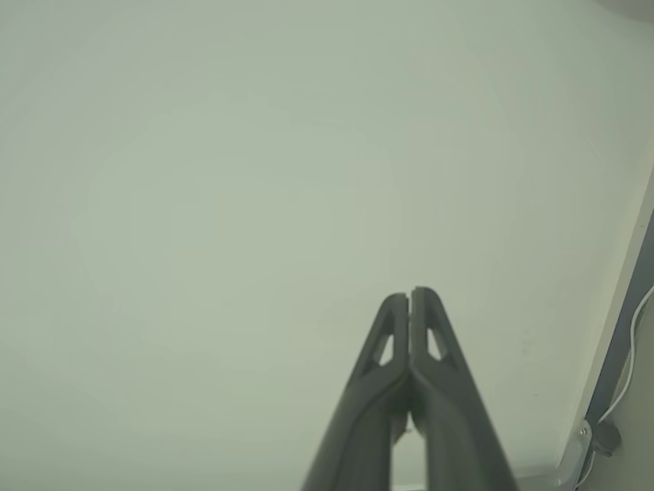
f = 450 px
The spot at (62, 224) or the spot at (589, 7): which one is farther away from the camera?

spot at (62, 224)

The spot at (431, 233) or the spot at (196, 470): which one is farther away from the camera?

spot at (196, 470)

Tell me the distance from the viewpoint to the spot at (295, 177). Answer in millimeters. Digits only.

661

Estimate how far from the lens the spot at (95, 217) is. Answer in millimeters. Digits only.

699

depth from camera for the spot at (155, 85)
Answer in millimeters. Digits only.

619

